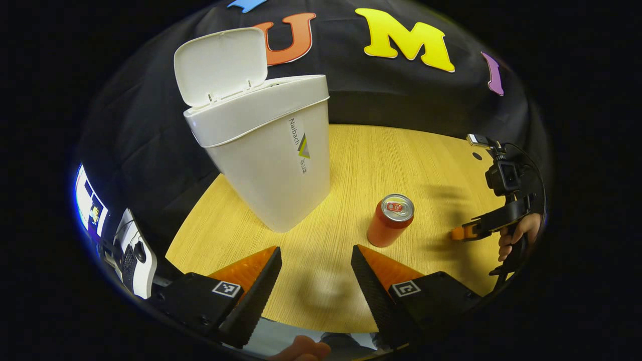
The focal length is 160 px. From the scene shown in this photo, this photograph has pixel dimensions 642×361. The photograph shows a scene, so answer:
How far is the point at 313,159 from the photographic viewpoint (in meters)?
0.25

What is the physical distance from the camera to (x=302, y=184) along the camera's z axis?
0.874ft

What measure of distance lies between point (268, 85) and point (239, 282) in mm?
347

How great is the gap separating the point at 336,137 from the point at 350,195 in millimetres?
277

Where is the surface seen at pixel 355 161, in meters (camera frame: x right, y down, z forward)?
(0.100, -0.075, 0.439)

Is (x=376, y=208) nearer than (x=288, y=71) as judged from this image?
Yes

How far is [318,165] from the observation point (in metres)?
0.27

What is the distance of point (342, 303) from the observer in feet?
0.64

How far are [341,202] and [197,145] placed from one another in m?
0.71

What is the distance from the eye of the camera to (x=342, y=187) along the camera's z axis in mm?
379

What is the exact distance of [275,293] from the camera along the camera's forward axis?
0.22m

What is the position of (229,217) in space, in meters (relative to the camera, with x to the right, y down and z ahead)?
(-0.218, 0.089, 0.339)

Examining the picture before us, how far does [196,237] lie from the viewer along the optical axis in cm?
29.8

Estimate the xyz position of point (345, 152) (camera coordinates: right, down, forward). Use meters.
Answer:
(0.077, -0.114, 0.471)

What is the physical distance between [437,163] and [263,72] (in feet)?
1.79

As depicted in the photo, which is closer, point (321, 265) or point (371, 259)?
point (371, 259)

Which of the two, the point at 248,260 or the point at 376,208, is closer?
the point at 248,260

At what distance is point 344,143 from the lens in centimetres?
50.1

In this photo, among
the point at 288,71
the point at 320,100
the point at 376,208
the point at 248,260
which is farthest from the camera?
the point at 288,71

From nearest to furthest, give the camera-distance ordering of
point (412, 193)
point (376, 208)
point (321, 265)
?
point (376, 208), point (321, 265), point (412, 193)

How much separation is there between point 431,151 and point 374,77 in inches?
13.31

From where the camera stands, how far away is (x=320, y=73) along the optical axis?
0.40 m

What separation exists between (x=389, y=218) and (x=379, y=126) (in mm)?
492
